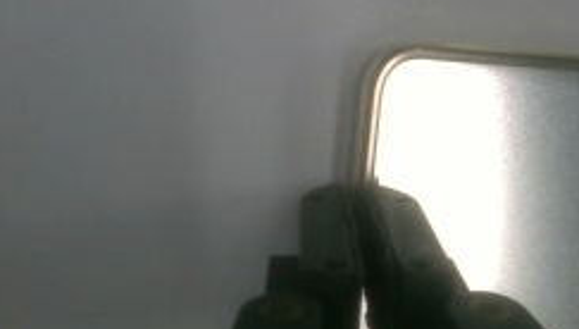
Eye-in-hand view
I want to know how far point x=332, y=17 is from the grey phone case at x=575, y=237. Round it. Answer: 7 centimeters
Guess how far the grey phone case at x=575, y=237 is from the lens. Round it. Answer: 12 centimeters
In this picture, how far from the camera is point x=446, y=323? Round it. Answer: 6 centimeters
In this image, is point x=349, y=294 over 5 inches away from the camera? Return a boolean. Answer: false
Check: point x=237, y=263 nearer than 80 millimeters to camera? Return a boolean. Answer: false
